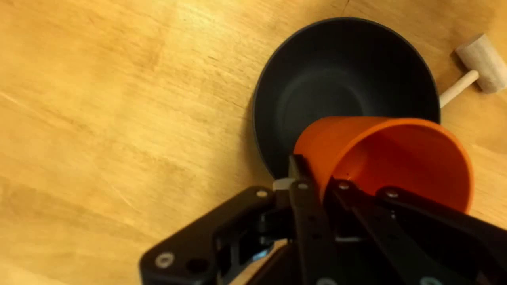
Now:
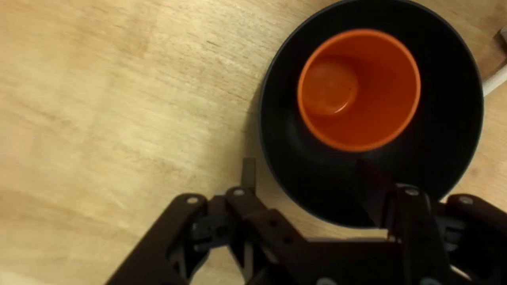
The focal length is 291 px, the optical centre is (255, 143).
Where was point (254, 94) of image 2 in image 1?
[248, 102]
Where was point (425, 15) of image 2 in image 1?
[387, 32]
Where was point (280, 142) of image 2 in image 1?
[272, 141]
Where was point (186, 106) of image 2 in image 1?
[189, 112]
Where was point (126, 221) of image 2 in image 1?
[132, 217]
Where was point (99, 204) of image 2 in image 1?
[107, 201]
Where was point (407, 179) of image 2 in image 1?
hidden
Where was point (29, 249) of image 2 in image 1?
[39, 245]
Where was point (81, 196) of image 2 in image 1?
[92, 193]
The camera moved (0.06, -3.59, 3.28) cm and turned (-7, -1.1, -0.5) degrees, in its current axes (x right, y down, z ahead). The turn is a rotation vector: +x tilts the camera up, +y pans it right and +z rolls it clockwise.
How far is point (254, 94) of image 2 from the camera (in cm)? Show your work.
Match in image 1: (248, 102)
Lens distortion: small
With the camera's turn undone = (248, 102) rotated by (7, 1.1, 0.5) degrees = (254, 65)
Parallax in y = 65 - 94 = -29 px
Pixels from centre = 65 - 143 = -78 px
Depth = (focal length * move down - pixels from centre * move ahead) / parallax = (291 * (-3.59) - (-78) * 3.28) / (-29) = (-1044.69 - (-255.84)) / (-29) = -788.85 / (-29) = 27.2 cm
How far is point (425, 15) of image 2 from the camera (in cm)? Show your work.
Match in image 1: (387, 32)
Lens distortion: small
With the camera's turn undone = (387, 32) rotated by (7, 1.1, 0.5) degrees = (403, -11)
Parallax in y = -11 - 15 = -26 px
Pixels from centre = -11 - 143 = -154 px
Depth = (focal length * move down - pixels from centre * move ahead) / parallax = (291 * (-3.59) - (-154) * 3.28) / (-26) = (-1044.69 - (-505.12)) / (-26) = -539.57 / (-26) = 20.8 cm
